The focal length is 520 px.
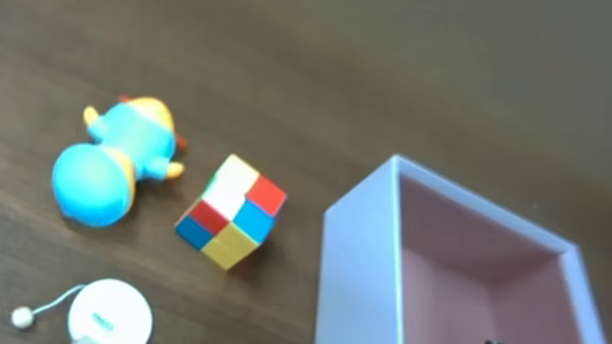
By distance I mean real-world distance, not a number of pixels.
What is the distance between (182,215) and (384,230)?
0.140 meters

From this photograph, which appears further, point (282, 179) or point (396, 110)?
point (396, 110)

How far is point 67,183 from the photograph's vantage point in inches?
11.65

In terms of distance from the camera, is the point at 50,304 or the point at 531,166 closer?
the point at 50,304

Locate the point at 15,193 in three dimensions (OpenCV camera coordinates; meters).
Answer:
(-0.187, 0.014, 0.310)

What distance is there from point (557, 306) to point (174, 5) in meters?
0.427

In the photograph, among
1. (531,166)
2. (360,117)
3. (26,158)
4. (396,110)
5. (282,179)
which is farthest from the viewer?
(531,166)

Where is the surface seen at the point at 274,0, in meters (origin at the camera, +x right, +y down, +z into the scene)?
(-0.037, -0.194, 0.593)

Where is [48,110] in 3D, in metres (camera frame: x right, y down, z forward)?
(-0.187, -0.045, 0.356)

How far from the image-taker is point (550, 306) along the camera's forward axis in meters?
0.446

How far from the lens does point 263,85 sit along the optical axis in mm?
502

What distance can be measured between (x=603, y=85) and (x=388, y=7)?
0.276 metres

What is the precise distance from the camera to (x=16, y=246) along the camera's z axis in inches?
11.57

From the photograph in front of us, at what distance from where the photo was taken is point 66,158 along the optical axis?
0.300 meters

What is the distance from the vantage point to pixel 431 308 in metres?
0.460

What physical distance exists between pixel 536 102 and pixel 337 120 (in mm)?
299

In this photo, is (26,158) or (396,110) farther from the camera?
(396,110)

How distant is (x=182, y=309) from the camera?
0.333 m

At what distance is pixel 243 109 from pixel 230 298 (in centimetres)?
18.3

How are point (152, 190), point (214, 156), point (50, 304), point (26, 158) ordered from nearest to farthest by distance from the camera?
1. point (50, 304)
2. point (26, 158)
3. point (152, 190)
4. point (214, 156)

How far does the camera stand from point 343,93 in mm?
566

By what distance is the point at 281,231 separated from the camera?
0.416m

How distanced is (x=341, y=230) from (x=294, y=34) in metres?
0.261
